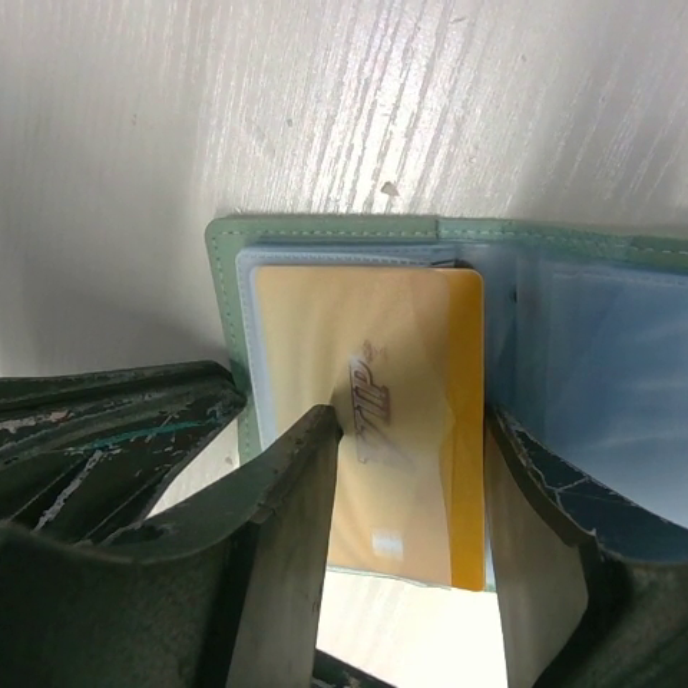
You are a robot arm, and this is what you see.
The off-center distance of the gold card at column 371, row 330 from the gripper centerline is 0.3 inches left.
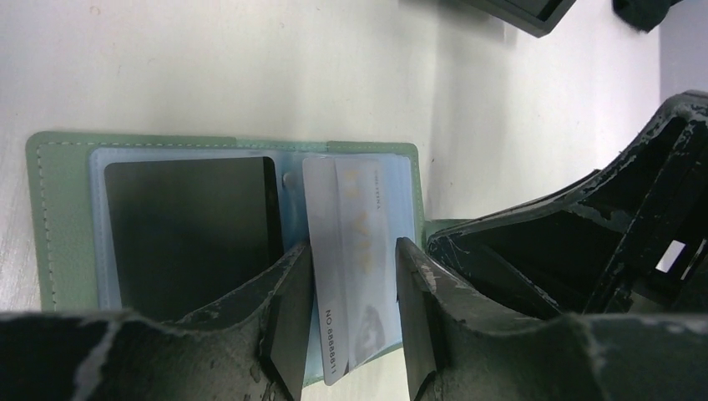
The off-center distance of the wallet from the gripper centerline is 3.4 inches left.
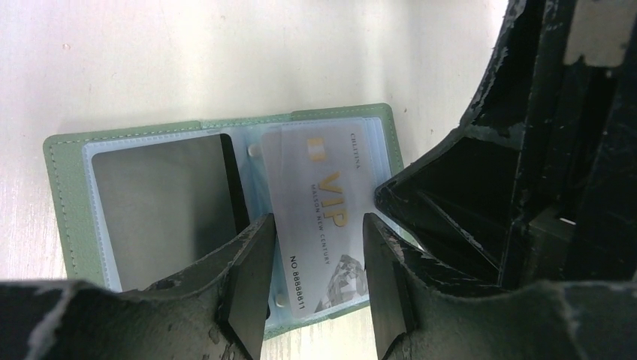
The off-center distance of the wallet from the gripper centerline is 2.6 inches left.
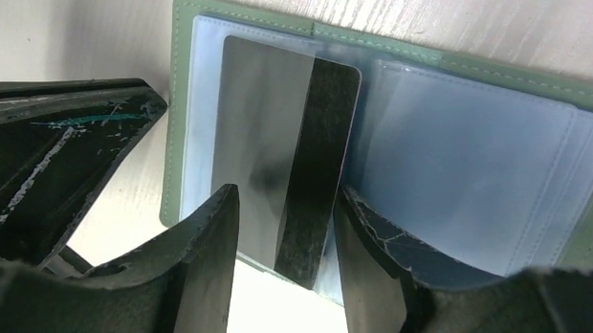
The off-center distance of the wallet from the gripper centerline is 2.6 inches right.
